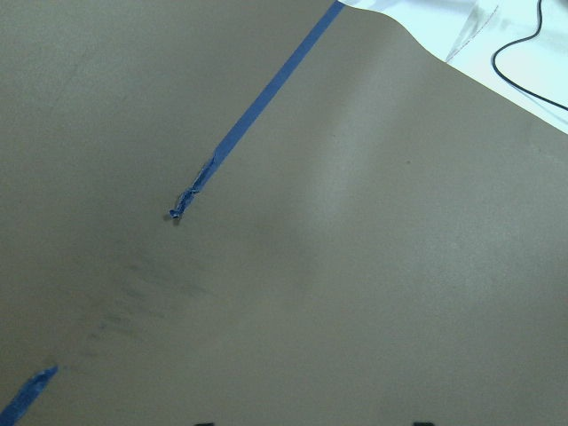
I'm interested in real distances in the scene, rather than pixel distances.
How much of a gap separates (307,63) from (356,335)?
8.55 inches

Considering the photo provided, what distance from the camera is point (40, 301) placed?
23.7 cm

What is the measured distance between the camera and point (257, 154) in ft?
0.98

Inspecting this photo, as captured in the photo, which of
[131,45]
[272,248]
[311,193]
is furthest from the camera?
[131,45]

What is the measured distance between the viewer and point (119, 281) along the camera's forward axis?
0.25 metres

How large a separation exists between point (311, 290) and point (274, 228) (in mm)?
48

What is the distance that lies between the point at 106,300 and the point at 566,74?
601mm

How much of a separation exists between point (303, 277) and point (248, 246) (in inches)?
1.61

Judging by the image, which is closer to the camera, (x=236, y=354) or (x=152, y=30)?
(x=236, y=354)

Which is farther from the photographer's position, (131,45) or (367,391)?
(131,45)

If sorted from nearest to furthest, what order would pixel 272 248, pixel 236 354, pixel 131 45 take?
pixel 236 354 → pixel 272 248 → pixel 131 45

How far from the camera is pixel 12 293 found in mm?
236

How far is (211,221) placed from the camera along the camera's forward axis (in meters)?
0.27

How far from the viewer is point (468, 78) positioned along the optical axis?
1.201ft

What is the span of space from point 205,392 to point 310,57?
26.4 cm

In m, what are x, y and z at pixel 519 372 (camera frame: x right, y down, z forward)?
(0.156, 0.104, 0.272)

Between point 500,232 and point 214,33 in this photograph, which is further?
point 214,33

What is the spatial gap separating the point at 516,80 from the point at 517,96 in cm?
2.6

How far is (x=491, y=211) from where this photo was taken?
0.32m

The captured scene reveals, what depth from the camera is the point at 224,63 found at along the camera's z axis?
324mm

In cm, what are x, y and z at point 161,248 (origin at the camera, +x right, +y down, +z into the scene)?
(-7.7, 2.1, 26.1)

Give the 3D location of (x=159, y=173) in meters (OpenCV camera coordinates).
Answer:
(-0.085, -0.028, 0.280)

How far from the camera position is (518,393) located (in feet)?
0.87
